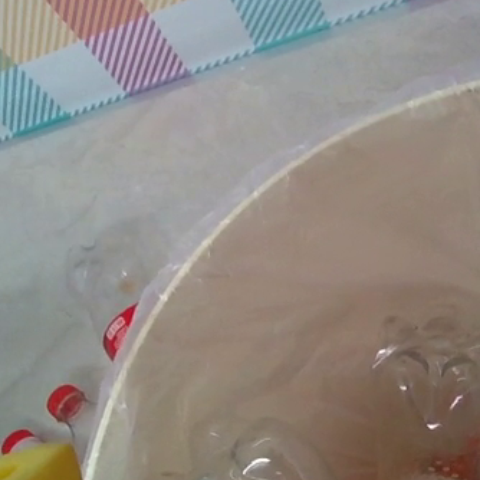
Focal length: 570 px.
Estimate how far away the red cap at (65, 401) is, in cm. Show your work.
True size ≈ 3.1 cm
Edges: (54, 418), (75, 387)
Apparent size = sqrt((75 - 54)^2 + (418 - 387)^2) = 37 px
Distance from the camera = focal length * true size / apparent size = 570 * 3.1 / 37 = 47.8 cm
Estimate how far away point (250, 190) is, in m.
0.185
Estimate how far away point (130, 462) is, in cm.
17.1
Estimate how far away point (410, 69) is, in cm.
55.5
